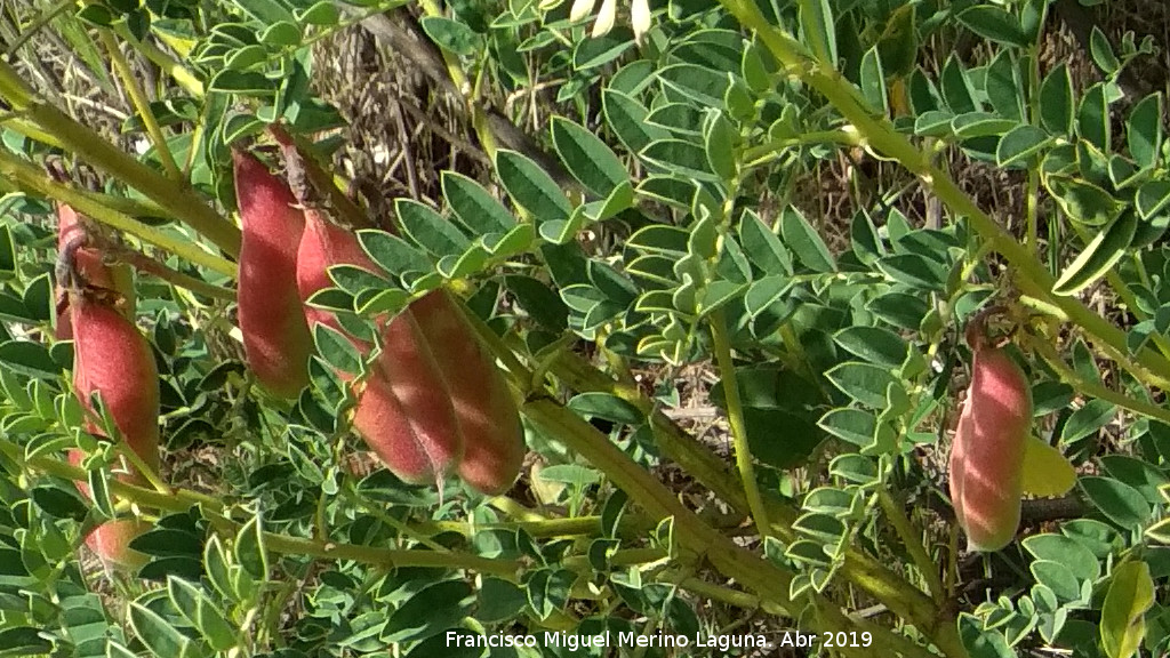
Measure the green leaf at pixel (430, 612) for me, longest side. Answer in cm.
roughly 1.8 centimeters
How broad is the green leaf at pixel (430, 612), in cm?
roughly 0.8 centimeters
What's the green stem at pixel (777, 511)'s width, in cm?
roughly 0.5 centimeters
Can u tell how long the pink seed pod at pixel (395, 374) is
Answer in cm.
roughly 4.8 centimeters
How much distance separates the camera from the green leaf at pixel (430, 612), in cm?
roughly 34.9 centimeters
